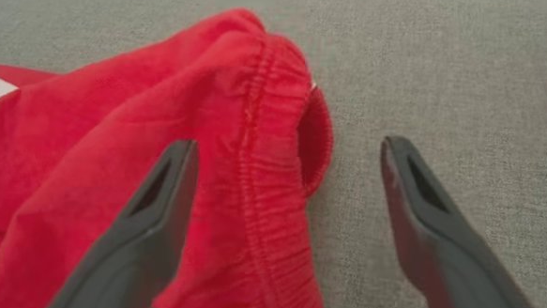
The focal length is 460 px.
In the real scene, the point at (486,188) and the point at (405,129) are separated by 1.8 inches, point to point.
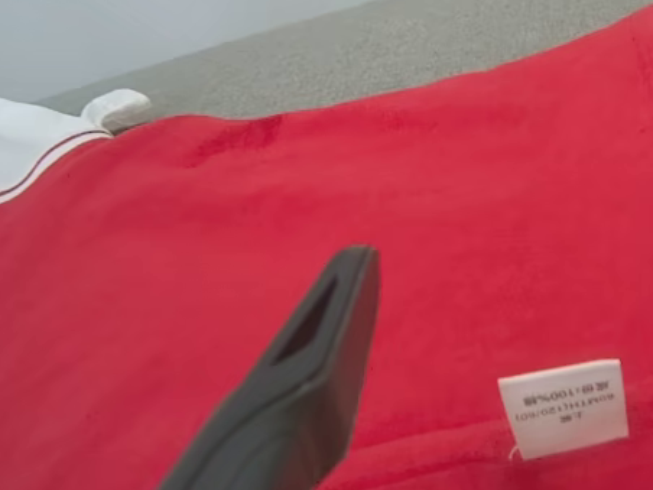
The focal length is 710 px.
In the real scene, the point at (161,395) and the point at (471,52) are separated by 7.4 inches, point to point.
